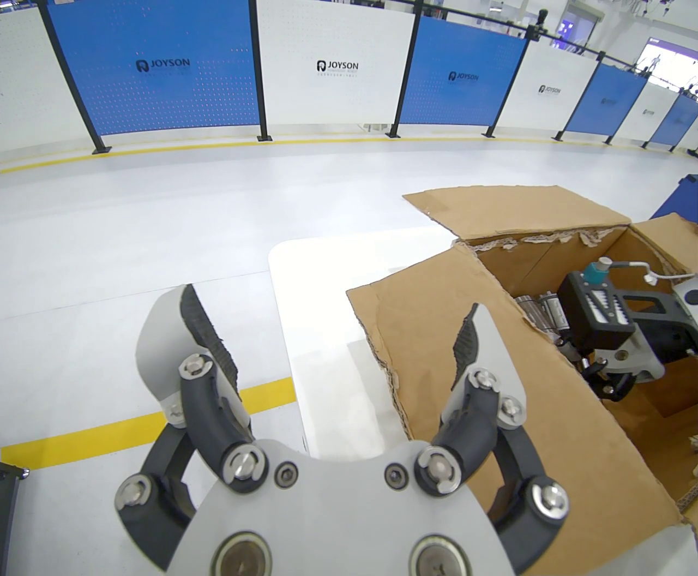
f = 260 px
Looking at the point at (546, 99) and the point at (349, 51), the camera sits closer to the point at (349, 51).
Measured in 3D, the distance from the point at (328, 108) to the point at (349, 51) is 0.49 m.
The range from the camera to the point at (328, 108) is 2.53 m.
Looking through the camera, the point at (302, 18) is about 1.97 m away.
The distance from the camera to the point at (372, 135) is 2.87 m.
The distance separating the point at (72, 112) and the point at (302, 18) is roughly 1.98 m.
